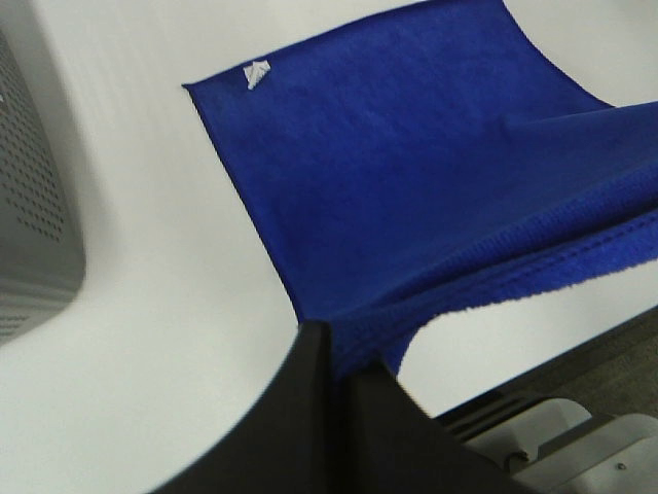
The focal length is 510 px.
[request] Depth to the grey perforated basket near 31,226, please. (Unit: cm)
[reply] 32.6 centimeters
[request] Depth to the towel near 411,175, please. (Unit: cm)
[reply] 48.4 centimeters
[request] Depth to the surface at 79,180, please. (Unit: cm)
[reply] 45.0 centimeters
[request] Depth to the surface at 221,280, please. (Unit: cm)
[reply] 44.3 centimeters
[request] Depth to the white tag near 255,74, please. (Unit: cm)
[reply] 49.1 centimeters
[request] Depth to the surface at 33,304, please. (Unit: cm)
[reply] 35.4 centimeters
